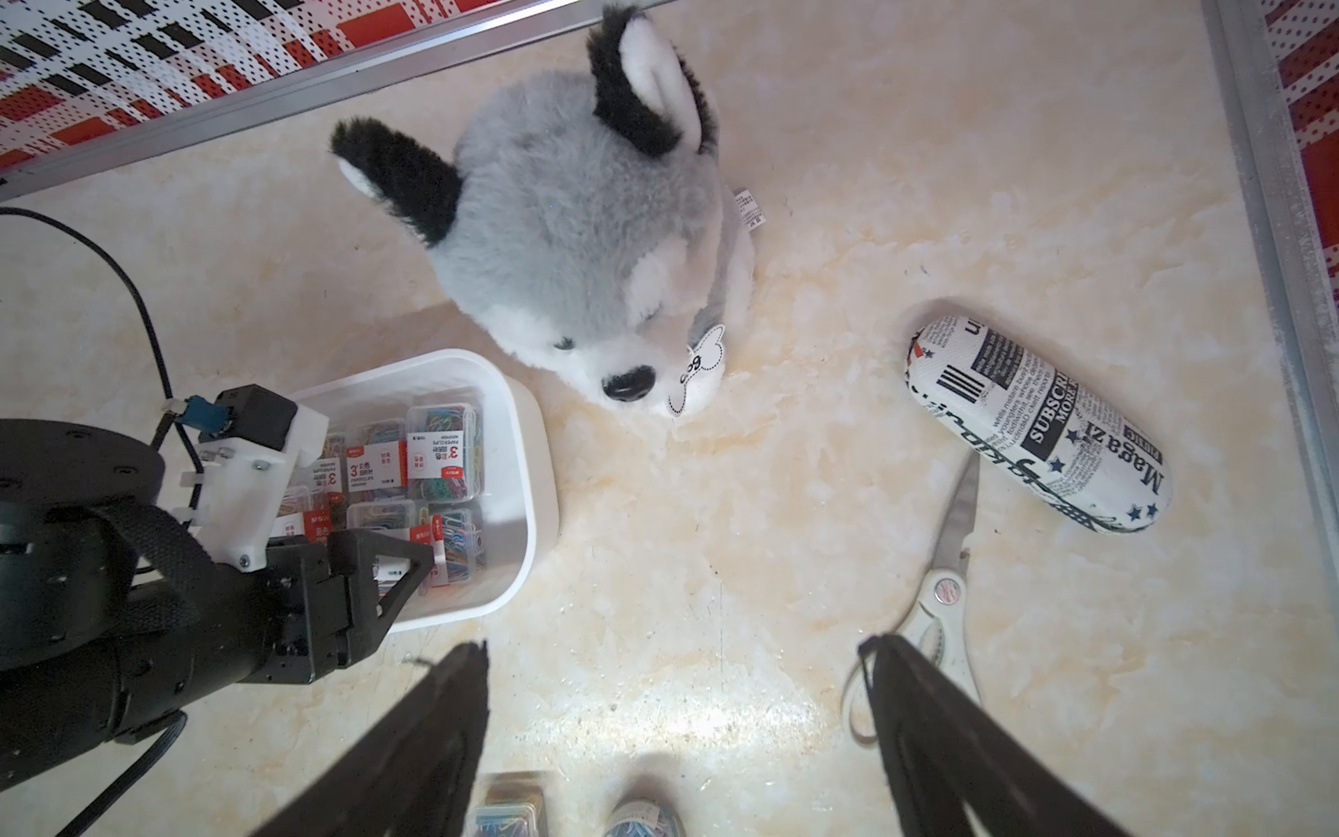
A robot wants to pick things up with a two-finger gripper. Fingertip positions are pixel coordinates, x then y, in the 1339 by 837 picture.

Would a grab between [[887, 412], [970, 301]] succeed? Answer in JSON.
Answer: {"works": false, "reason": "off_balance"}

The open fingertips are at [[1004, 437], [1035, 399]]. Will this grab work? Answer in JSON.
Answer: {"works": false, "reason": "too_narrow"}

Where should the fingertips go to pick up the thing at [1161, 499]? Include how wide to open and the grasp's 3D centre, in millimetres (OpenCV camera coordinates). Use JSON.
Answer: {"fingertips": [[978, 478], [1063, 361]], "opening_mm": 87, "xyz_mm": [222, 5, 302]}

